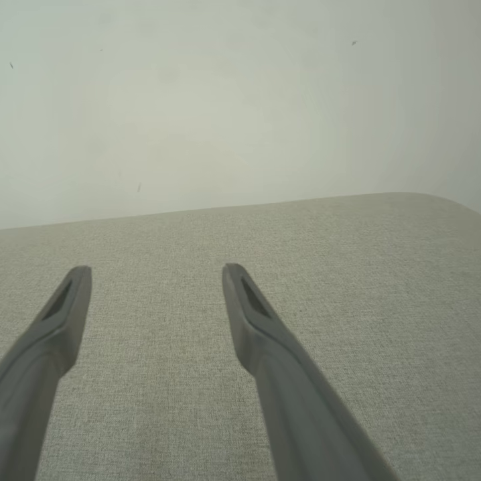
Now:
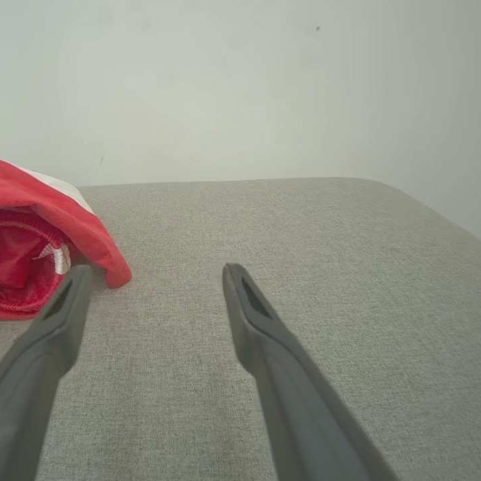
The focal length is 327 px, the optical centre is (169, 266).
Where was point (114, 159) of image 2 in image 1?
[149, 188]
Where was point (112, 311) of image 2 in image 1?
[166, 355]
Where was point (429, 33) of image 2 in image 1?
[470, 39]
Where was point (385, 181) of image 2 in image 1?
[433, 192]
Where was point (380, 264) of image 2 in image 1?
[447, 294]
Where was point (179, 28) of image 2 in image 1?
[209, 58]
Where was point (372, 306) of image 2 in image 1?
[444, 343]
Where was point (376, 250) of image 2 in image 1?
[439, 277]
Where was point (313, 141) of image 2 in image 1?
[352, 156]
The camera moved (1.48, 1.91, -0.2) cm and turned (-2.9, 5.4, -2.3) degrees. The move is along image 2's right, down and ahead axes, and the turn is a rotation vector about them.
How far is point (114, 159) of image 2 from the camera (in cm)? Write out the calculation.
In image 1: (149, 188)
Lens distortion: small
Corrected for the turn = (149, 188) rotated by (2.9, -5.4, 2.3) degrees = (121, 168)
Disparity in y = 168 - 159 = 9 px, too small to triangulate
Depth by eye: about 63.3 cm
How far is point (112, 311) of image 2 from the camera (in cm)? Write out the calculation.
In image 1: (166, 355)
Lens distortion: small
Corrected for the turn = (166, 355) rotated by (2.9, -5.4, 2.3) degrees = (132, 337)
Disparity in y = 337 - 311 = 26 px
Pixels from centre = 337 - 266 = 71 px
Depth = (focal length * move down - pixels from centre * move ahead) / disparity = (327 * 1.91 - 71 * (-0.2)) / 26 = (624.57 - (-14.2)) / 26 = 638.77 / 26 = 24.6 cm
